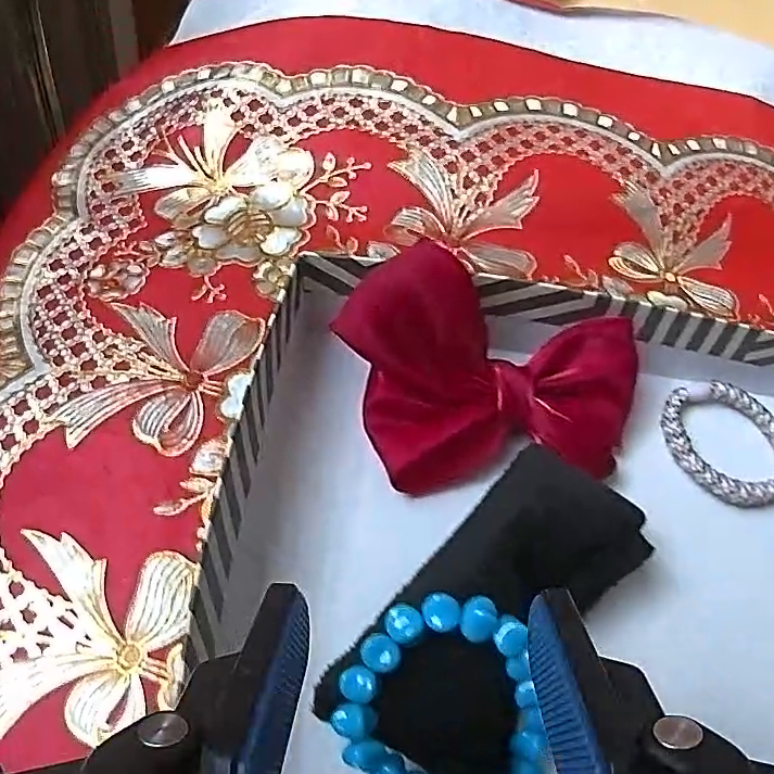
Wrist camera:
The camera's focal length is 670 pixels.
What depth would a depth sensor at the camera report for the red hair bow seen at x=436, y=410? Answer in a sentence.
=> Along the camera's viewing axis, the red hair bow seen at x=436, y=410 is 8.6 inches out.
